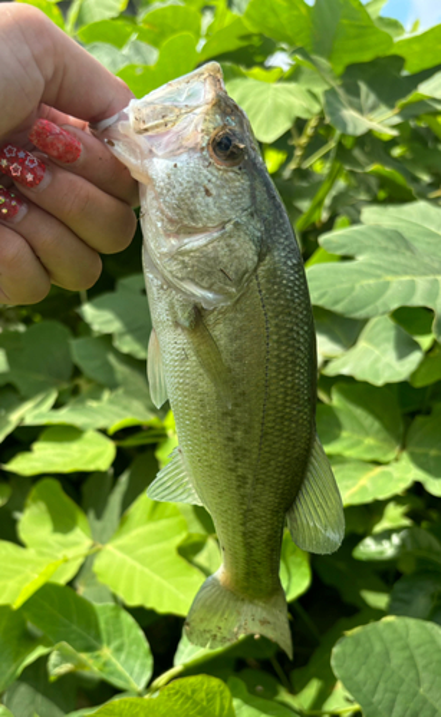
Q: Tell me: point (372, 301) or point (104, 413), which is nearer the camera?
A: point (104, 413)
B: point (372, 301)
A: B
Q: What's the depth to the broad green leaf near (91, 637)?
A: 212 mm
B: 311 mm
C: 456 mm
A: C
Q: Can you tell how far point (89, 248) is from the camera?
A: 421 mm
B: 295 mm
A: A
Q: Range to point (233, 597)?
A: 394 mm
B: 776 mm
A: A
